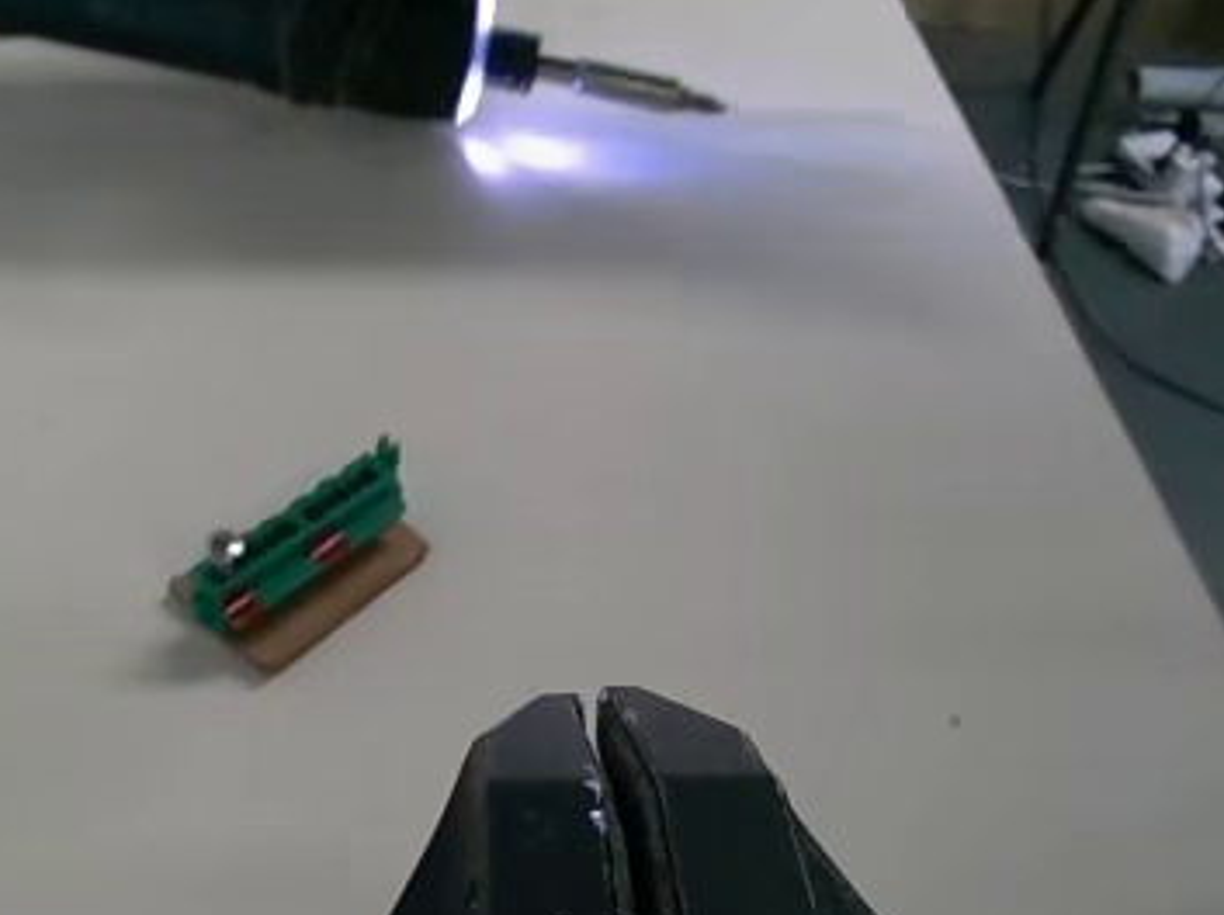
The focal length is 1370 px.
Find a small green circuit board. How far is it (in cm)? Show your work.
Position in the image: (358, 507)
Opposite edges: (194, 617), (397, 479)
Apparent size = √((397 − 194)² + (617 − 479)²) = 245 px
Actual size ≈ 4.5 cm
Distance from the camera = focal length × actual size / apparent size = 1370 × 4.5 / 245 = 25.2 cm
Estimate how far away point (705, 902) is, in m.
0.069
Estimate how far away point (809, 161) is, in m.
0.383
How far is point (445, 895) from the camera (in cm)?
7.3
